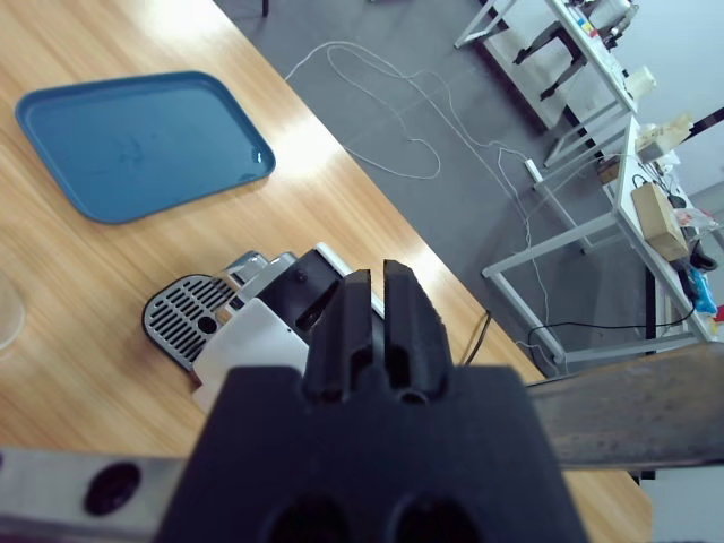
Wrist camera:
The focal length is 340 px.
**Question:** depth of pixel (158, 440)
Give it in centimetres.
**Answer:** Roughly 30.0cm.

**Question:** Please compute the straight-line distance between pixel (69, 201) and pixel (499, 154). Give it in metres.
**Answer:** Roughly 2.763m.

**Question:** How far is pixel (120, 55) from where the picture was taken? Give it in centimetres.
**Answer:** Close to 40.4cm.

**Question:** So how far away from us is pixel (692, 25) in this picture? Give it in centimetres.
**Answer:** I'd say 269.8cm.

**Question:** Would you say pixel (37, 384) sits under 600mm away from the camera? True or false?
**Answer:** true

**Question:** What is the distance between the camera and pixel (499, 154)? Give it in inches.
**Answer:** Estimated at 101.7in.

